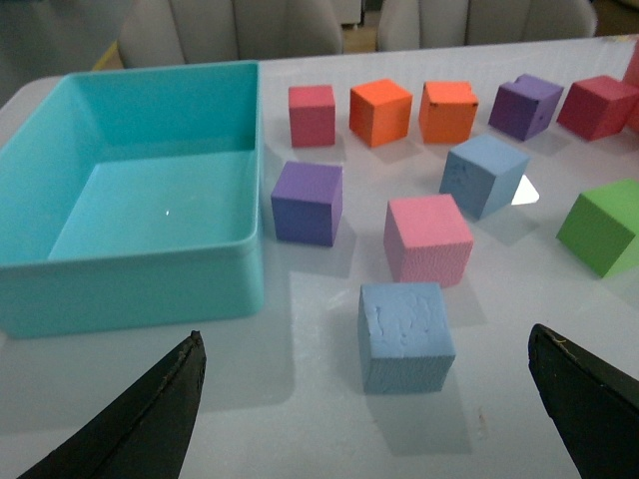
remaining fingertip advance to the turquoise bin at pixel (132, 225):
0.317 m.
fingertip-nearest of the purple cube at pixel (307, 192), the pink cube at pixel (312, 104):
The purple cube.
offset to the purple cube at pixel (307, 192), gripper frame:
0.020 m left, 0.074 m down, 0.271 m forward.
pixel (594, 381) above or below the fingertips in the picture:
Below.
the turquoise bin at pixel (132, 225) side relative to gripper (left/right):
Left.
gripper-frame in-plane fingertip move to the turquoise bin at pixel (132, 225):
0.217 m left, 0.132 m down.
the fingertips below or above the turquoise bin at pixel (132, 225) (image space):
Below.
